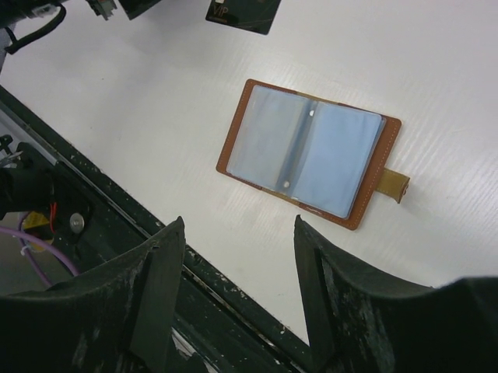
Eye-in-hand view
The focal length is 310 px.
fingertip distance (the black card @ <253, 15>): 26.8 cm.
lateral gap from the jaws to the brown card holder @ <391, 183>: 12.8 cm to the right.
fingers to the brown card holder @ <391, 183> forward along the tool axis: 9.1 cm.
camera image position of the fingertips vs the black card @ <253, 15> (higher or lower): Lower.
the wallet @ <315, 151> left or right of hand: Right.
